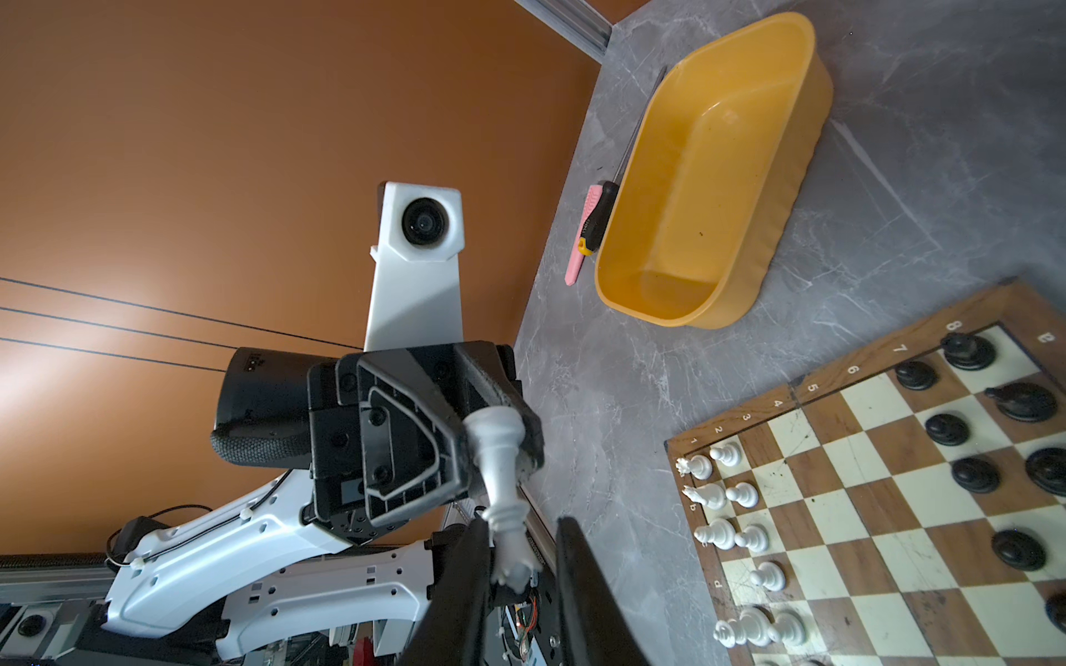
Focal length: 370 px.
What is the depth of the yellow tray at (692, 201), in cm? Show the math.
True span ≈ 17.1 cm
Edges: (637, 134), (796, 198)
Apparent span = √((796 - 637)² + (198 - 134)²) = 171 px
Distance = focal length × true span / apparent span = 370 × 17.1 / 171 = 37.0 cm
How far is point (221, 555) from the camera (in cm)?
27.3
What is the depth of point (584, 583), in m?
0.070
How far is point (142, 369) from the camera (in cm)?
54.7
